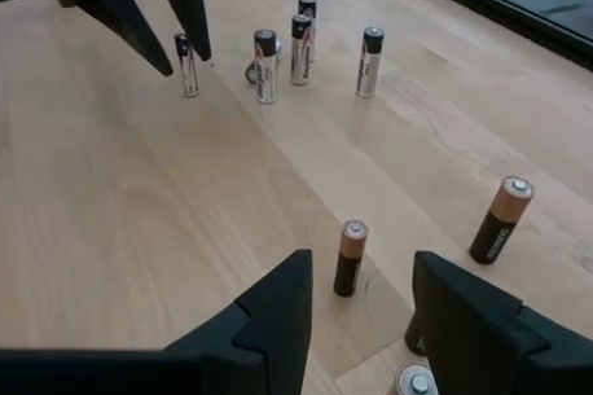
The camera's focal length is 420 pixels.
required lateral move for the small copper-topped dark battery near <514, 194>:
Right.
required lateral move for the silvery battery near <373, 34>:
Right.
fingertip plane to the small copper-topped dark battery near <514, 194>:
67 mm.
